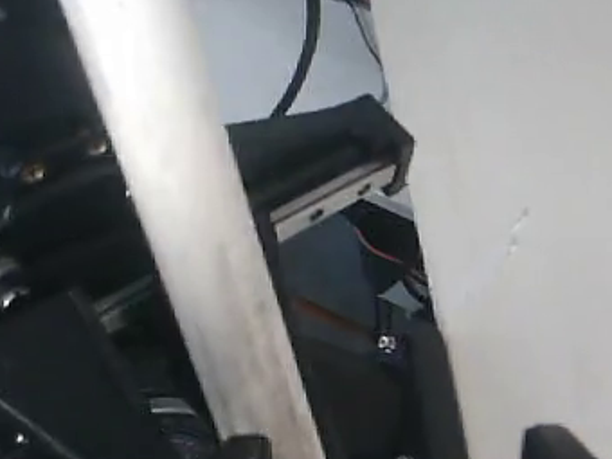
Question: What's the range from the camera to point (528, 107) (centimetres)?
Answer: Depth: 52.2cm.

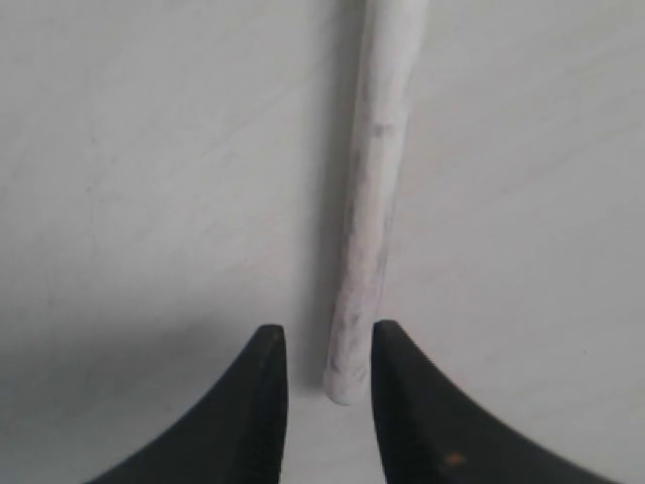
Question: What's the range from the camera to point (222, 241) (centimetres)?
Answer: Depth: 16.2cm.

